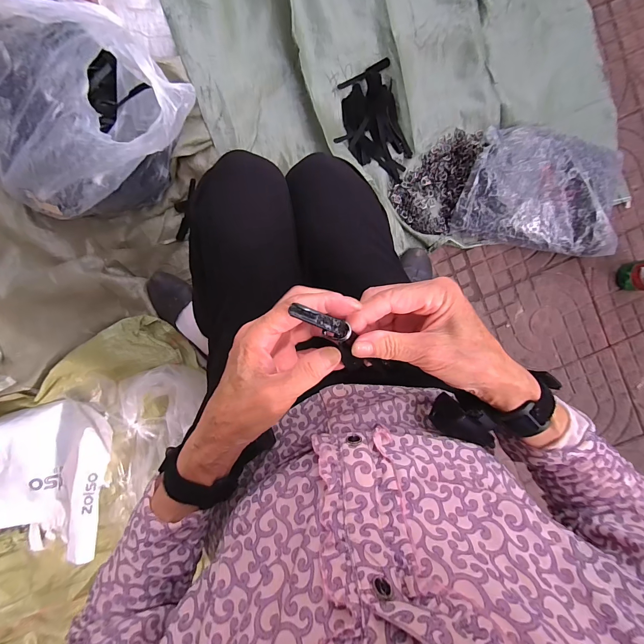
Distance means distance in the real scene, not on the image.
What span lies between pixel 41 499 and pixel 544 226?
1235 mm

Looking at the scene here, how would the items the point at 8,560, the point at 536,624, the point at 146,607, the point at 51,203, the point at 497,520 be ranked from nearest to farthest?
the point at 536,624, the point at 497,520, the point at 146,607, the point at 51,203, the point at 8,560

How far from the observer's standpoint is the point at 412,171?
71.7cm

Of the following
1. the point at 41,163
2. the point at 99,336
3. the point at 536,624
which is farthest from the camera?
the point at 99,336

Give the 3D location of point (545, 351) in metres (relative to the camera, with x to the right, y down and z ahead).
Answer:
(0.554, 0.073, 0.793)

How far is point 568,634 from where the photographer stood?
0.168 meters

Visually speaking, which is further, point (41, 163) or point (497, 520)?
point (41, 163)

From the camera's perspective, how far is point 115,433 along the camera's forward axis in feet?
2.369

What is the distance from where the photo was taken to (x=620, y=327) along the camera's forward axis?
2.583 feet

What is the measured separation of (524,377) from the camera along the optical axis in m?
0.252

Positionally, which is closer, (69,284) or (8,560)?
(69,284)

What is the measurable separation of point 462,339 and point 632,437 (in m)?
0.940

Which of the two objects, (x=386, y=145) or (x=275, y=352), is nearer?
(x=275, y=352)

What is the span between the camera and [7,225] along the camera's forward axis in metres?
0.663

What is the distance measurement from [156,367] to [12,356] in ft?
1.091

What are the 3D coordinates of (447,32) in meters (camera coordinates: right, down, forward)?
(0.263, -0.607, 0.669)

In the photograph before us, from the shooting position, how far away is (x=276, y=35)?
658mm

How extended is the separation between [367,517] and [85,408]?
72.8 centimetres

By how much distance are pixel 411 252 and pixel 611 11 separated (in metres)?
0.645

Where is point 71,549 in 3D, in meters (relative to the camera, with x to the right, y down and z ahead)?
(-0.455, 0.414, 0.580)

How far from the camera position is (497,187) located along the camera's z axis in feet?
2.229

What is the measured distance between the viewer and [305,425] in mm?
328

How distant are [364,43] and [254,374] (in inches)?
30.55
